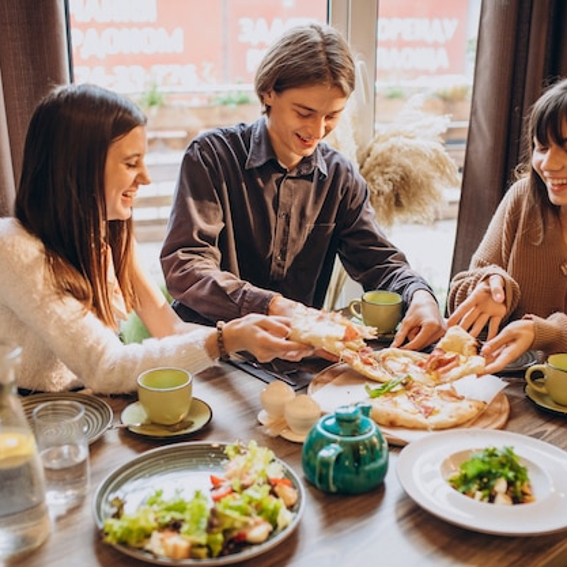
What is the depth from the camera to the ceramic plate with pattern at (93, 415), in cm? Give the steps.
Opposite edges: (22, 395), (108, 430)
Physical size across the view ~ 18.0 cm
Size in pixels = sqrt((108 - 22)**2 + (430 - 395)**2) = 93 px
Focal length ~ 730 px
Distance from the camera = focal length * physical size / size in pixels = 730 * 18.0 / 93 = 141.3 cm
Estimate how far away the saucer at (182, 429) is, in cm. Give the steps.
Opposite edges: (120, 422), (212, 416)
Physical size across the view ~ 17.6 cm
Size in pixels = sqrt((212 - 120)**2 + (422 - 416)**2) = 92 px
Distance from the camera = focal length * physical size / size in pixels = 730 * 17.6 / 92 = 139.7 cm
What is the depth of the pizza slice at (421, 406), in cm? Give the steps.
Opposite edges: (370, 406), (487, 406)
Physical size across the view ~ 22.8 cm
Size in pixels = 487 - 370 = 117 px
Distance from the camera = focal length * physical size / size in pixels = 730 * 22.8 / 117 = 142.3 cm
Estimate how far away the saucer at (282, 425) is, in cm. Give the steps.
Opposite edges: (256, 419), (305, 438)
Physical size across the view ~ 9.9 cm
Size in pixels = sqrt((305 - 256)**2 + (438 - 419)**2) = 53 px
Distance from the camera = focal length * physical size / size in pixels = 730 * 9.9 / 53 = 136.4 cm
